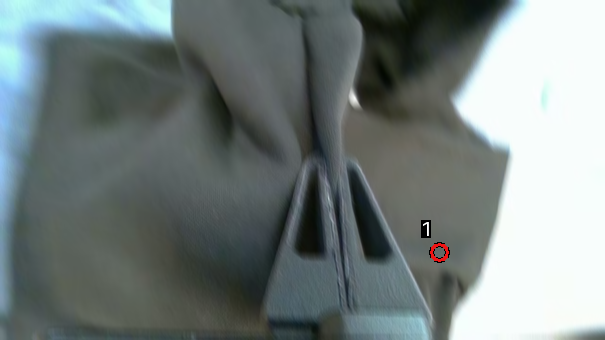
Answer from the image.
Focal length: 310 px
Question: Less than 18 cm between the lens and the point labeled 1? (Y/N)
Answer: N.

